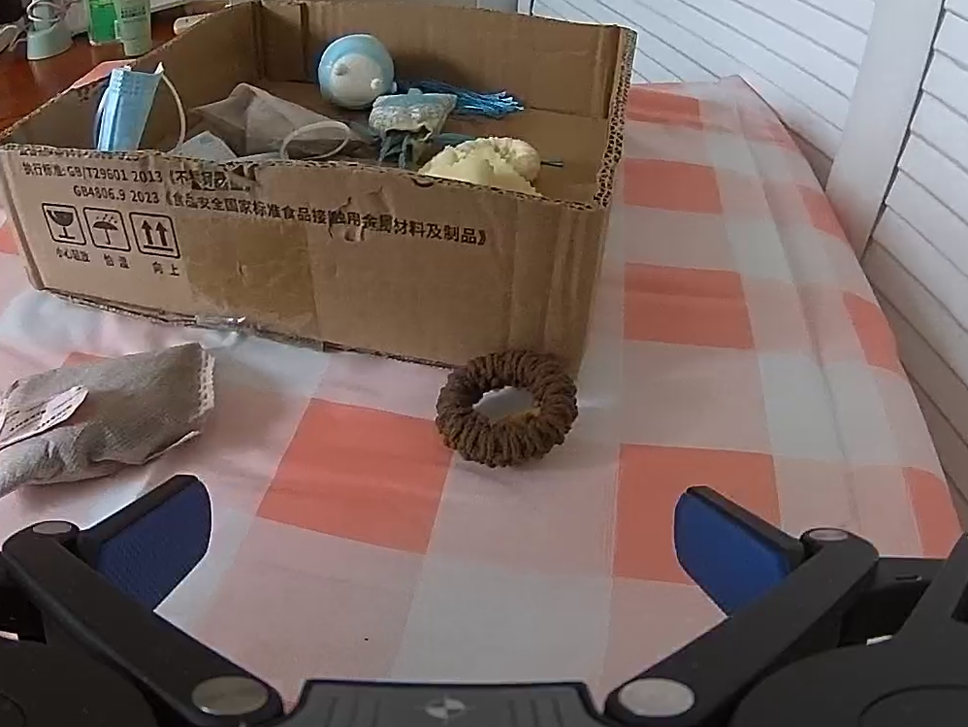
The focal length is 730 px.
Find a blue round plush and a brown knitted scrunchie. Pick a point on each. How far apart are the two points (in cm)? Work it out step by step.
Blue round plush: at (353, 67), depth ≈ 40.4 cm
Brown knitted scrunchie: at (515, 440), depth ≈ 22.8 cm
Gap across the image ≈ 20.2 cm
Depth gap = 40.4 - 22.8 = 17.6 cm
Total distance = √(gap across the image² + depth gap²) = √(20.2² + 17.6²) = 26.8 cm
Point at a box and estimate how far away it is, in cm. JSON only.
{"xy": [359, 255], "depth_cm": 24.7}
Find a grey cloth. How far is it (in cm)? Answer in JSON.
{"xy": [143, 405], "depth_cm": 23.6}
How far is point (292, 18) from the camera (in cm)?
44.6
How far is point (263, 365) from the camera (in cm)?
27.6
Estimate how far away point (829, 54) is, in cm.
44.1
